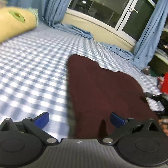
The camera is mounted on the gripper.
Compute the depth of the blue-checked bed sheet at pixel (20, 80) in camera coordinates. I need it in inches. ~7.8 inches
Measure the blue-checked bed sheet at pixel (20, 80) to the point at (31, 132), straight line. I need it in inches. ~7.1 inches
what depth is the point at (30, 38) at
I need it in inches. ~17.0 inches
distance camera the point at (86, 8)
I need it in inches. ~41.3 inches
i need the depth for the point at (124, 70)
I need it in inches. ~26.4 inches
